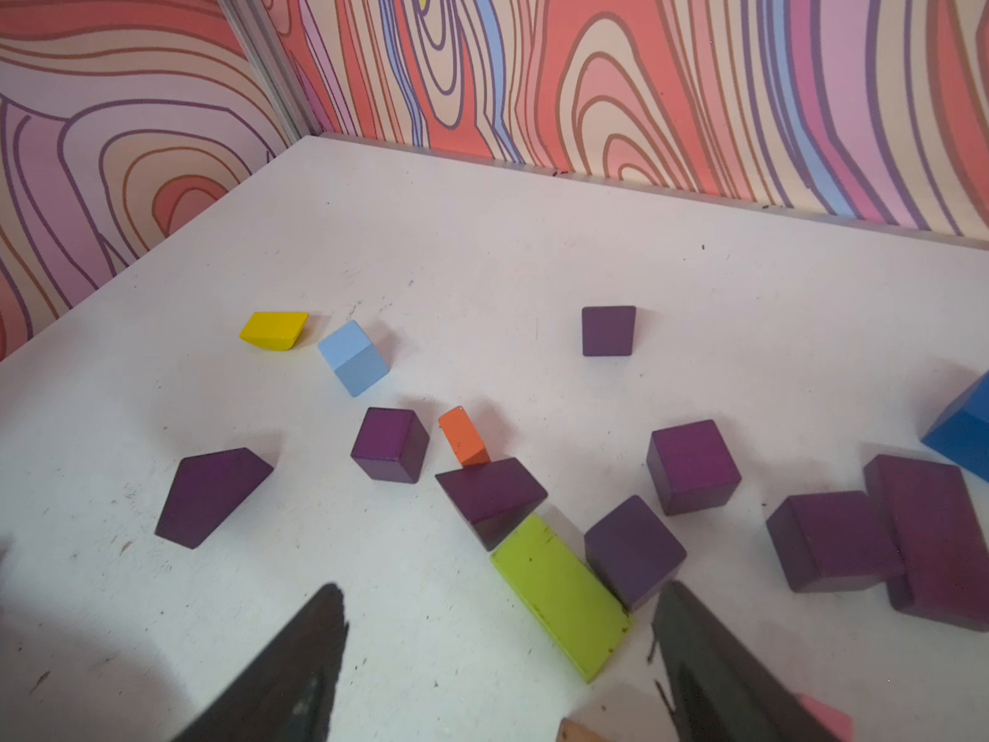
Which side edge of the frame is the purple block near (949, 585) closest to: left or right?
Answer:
Right
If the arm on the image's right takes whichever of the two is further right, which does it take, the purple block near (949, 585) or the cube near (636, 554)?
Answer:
The purple block
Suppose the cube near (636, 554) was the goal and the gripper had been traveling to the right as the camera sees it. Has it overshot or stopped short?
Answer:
Stopped short
